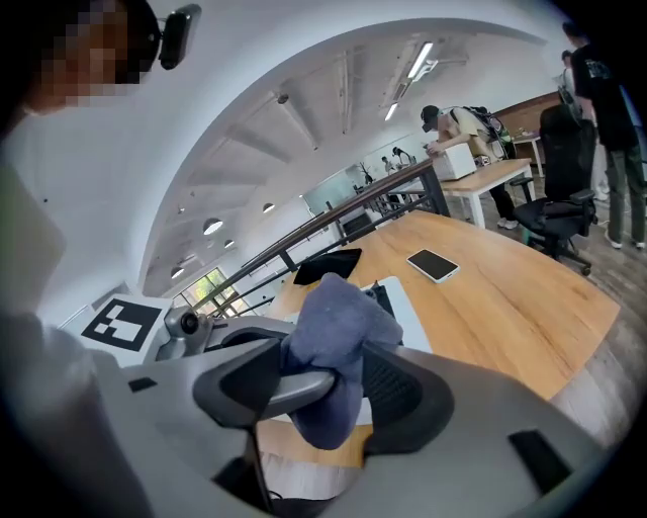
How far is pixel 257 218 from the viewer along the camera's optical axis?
6.339m

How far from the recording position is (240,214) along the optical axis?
6238mm

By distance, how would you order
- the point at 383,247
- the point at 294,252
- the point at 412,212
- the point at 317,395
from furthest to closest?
the point at 294,252 > the point at 412,212 > the point at 383,247 > the point at 317,395

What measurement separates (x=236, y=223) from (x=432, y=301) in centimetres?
773.9

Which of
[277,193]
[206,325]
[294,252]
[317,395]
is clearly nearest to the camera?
[317,395]

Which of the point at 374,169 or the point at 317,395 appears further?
the point at 374,169

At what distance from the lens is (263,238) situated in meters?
6.707

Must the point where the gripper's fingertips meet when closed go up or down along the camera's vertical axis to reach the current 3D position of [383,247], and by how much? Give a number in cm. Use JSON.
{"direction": "up", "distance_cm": 13.4}

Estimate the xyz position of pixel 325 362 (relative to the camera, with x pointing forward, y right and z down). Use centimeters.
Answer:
(9.0, 0.1, 6.4)

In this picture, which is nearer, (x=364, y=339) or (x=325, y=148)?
(x=364, y=339)

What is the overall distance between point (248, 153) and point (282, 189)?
248.9 centimetres

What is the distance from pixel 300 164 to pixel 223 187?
3067mm

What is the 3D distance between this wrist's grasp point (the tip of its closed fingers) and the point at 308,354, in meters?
0.016

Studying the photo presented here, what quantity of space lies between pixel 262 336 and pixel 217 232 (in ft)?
24.815

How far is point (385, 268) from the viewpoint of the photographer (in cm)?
51.1

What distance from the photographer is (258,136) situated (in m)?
3.087

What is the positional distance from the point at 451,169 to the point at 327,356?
151.9 cm

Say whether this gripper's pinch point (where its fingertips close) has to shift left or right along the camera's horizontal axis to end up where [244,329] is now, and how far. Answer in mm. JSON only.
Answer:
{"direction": "left", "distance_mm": 68}

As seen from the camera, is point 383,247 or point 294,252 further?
point 294,252

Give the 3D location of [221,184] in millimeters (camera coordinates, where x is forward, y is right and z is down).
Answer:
(3627, -2958, -2339)

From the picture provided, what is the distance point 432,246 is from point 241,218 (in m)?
7.485

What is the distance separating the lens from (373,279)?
50.1 centimetres

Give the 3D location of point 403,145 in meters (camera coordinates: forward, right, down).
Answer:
(4.646, 3.117, -4.701)

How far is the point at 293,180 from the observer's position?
568.3cm

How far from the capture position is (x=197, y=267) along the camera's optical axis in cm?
498.8

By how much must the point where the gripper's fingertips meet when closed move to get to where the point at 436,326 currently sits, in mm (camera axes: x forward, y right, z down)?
(135, 221, 63)

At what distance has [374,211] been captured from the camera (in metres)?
4.583
